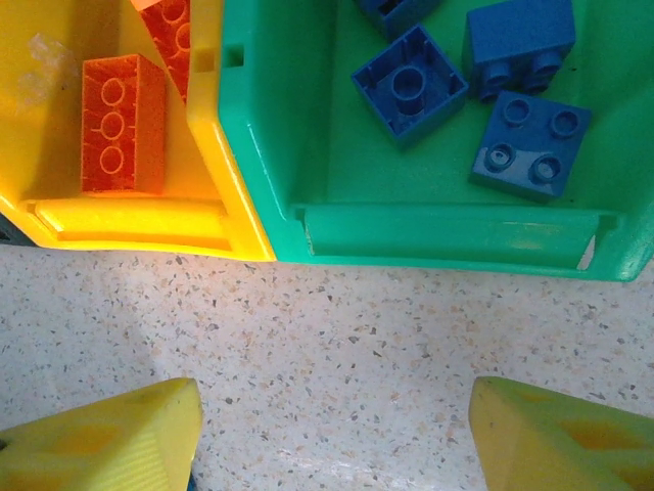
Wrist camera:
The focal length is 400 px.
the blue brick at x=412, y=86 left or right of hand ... Right
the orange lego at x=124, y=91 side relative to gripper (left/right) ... Left
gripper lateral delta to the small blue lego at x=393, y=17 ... Right: 2.4cm
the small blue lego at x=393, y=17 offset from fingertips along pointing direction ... 11.2cm
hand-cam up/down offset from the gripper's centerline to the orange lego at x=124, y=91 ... Up: 5.7cm
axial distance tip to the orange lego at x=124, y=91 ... 12.8cm
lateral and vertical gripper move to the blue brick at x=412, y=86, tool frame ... Right: 3.1cm, up: 6.0cm
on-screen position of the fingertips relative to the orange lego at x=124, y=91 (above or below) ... Below
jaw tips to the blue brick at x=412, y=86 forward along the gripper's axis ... 10.1cm
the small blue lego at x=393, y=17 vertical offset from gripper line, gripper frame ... Up: 8.5cm
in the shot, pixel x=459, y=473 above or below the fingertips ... Below
